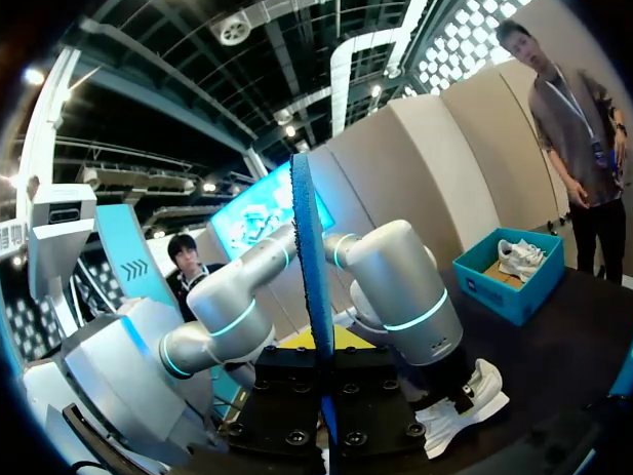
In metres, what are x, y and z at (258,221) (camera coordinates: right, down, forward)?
(-0.515, -0.146, 1.854)

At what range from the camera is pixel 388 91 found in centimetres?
514.2

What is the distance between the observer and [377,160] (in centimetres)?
174.9

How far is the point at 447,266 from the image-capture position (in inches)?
68.99

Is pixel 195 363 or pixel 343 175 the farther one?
pixel 343 175

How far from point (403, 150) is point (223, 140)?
4947mm

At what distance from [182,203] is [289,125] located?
400.8cm

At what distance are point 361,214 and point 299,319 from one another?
118.7cm

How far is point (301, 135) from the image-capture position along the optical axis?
6.73 m

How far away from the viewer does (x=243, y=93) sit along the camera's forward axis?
4150mm

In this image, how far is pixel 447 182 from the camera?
156.2 centimetres

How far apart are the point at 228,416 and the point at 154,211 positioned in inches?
212.12

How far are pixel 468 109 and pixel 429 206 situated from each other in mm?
1141

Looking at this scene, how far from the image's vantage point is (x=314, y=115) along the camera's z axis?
229.35 inches

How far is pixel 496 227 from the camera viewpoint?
1724mm

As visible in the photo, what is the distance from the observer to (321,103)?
18.693 feet

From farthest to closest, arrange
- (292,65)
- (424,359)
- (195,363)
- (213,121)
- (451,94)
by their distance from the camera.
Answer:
(213,121) → (292,65) → (451,94) → (195,363) → (424,359)

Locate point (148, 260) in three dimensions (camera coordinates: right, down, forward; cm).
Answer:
(-204.1, 24.4, 202.0)

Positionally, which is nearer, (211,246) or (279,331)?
(279,331)

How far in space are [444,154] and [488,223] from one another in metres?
0.87

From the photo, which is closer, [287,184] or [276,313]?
[287,184]

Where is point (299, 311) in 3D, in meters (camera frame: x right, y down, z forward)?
(-0.175, 0.719, 2.020)

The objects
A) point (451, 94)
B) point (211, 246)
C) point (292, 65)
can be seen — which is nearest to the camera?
point (451, 94)
